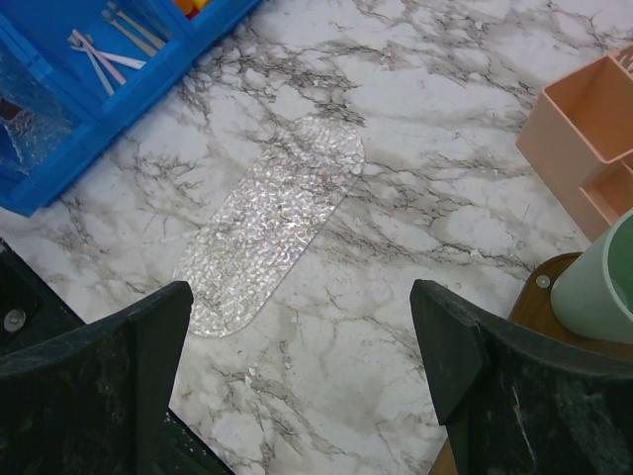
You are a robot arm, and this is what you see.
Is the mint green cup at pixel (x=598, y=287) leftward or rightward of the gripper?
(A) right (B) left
A
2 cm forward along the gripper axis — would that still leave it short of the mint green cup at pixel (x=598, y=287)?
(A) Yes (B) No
A
